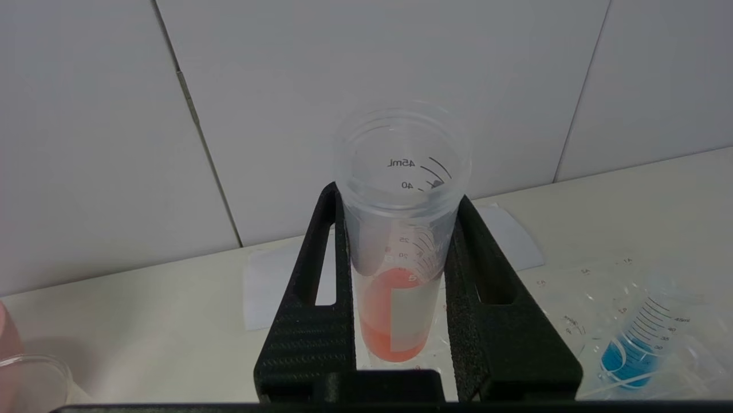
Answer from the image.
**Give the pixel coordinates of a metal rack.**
Not in frame

**Which of the red tube and pixel (580,137) is at the greater distance from the camera?**
pixel (580,137)

**Compute the depth of pixel (464,82) in camera coordinates. Measure in millimetres. Leave out the unit.**
371

